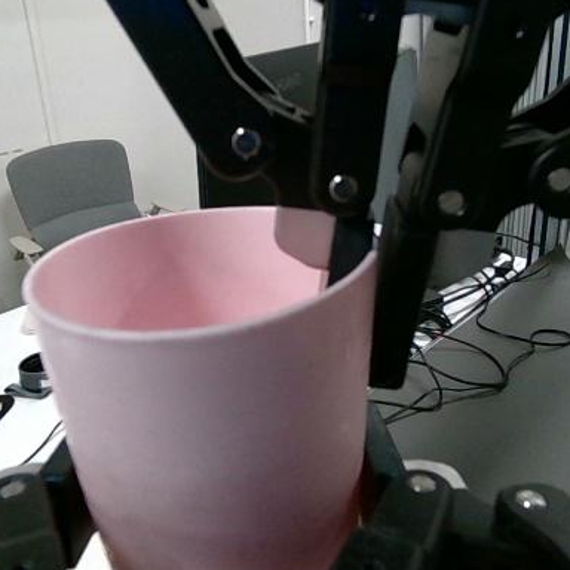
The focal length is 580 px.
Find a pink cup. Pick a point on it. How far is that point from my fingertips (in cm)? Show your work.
Where the fingertips would meet: at (235, 452), depth ~ 16.4 cm
Pink cup: at (205, 362), depth ~ 8.4 cm
Ahead = object depth - fingertip depth = 8.4 - 16.4 = -8.0 cm
Right of the fingertips ~ 0.1 cm
Down from the fingertips ~ -4.4 cm
Total distance = sqrt(ahead**2 + right**2 + down**2) = sqrt((-8.0)**2 + 0.1**2 + (-4.4)**2) = 9.1 cm
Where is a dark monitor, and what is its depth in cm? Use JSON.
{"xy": [291, 69], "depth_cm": 93.2}
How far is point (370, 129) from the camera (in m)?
0.103
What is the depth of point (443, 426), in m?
0.737
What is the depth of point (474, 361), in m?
0.868
